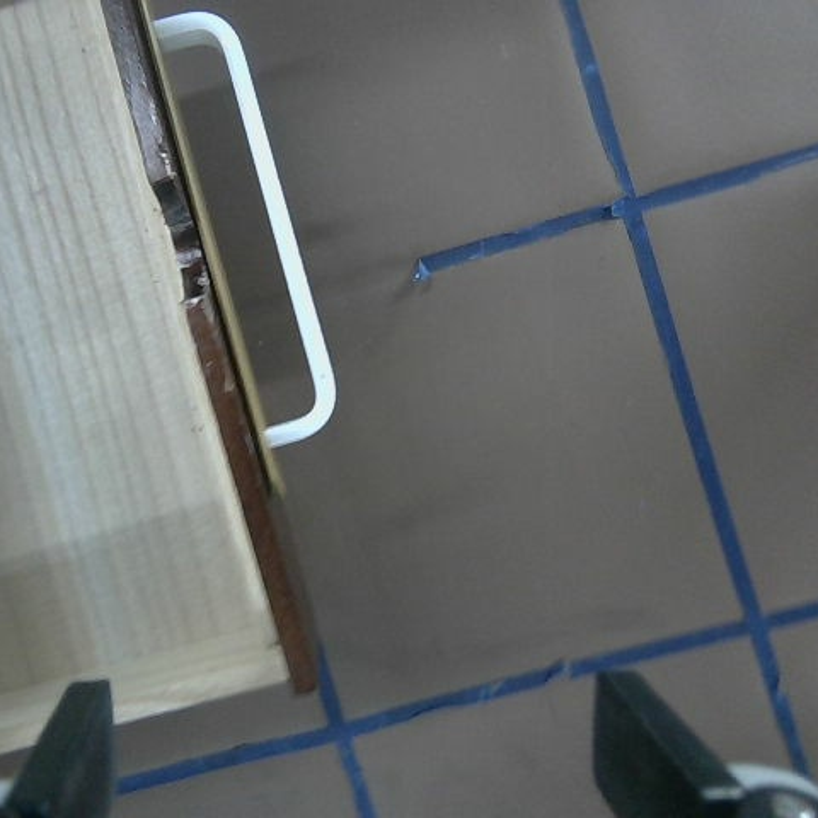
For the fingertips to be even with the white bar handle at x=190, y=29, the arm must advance 0.157 m.
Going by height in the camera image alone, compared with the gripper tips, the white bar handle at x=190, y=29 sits higher.
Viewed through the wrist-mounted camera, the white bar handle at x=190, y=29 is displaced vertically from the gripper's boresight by 0.189 m up.
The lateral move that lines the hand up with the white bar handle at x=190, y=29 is 0.050 m left.
